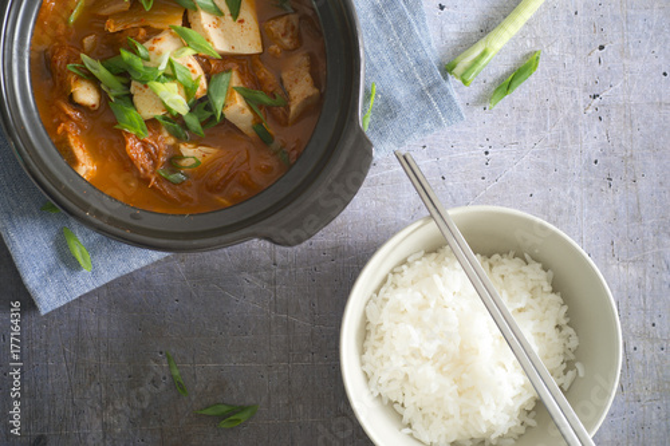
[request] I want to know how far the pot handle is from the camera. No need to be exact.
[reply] 389 millimeters
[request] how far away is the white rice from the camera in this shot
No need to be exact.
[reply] 430 millimeters
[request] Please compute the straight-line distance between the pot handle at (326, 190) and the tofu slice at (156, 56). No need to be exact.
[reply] 87 millimeters
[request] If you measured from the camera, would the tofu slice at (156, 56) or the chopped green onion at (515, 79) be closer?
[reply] The tofu slice
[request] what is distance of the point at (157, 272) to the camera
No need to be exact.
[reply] 465 millimeters
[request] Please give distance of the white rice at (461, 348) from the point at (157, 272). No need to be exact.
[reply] 150 millimeters
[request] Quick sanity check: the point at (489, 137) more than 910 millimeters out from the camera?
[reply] Nope
